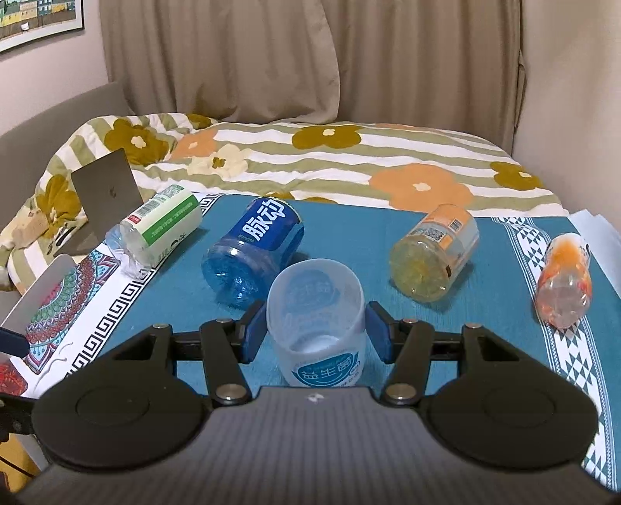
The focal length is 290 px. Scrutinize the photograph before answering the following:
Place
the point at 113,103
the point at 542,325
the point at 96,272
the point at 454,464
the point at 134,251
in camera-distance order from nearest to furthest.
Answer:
the point at 454,464 → the point at 542,325 → the point at 134,251 → the point at 96,272 → the point at 113,103

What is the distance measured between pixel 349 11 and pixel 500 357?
1.40 metres

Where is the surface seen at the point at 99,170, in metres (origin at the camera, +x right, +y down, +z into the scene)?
(-0.572, -0.188, 0.597)

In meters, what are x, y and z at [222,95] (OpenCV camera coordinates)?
(-0.499, -0.783, 1.360)

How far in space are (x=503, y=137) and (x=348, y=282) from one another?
1.43m

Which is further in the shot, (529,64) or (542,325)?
(529,64)

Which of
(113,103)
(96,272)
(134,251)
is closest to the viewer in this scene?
(134,251)

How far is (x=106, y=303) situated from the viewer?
24.4 cm

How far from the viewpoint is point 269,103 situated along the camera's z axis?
4.263 feet

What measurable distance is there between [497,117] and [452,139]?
40.4cm

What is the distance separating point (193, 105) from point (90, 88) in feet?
2.23

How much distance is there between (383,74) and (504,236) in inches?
45.81

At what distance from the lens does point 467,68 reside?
1.05m

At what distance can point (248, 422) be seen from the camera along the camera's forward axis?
0.155 ft

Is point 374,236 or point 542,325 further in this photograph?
point 374,236

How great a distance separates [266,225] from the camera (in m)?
0.24

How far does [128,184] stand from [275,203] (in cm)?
73.2

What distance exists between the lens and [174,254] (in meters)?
0.30

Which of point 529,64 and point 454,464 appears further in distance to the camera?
point 529,64

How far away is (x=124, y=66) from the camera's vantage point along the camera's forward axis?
3.848 feet

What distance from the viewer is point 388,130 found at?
1.03 metres

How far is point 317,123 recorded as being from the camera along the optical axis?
1185mm

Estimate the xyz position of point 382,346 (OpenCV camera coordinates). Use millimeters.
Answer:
(25, 39, 101)
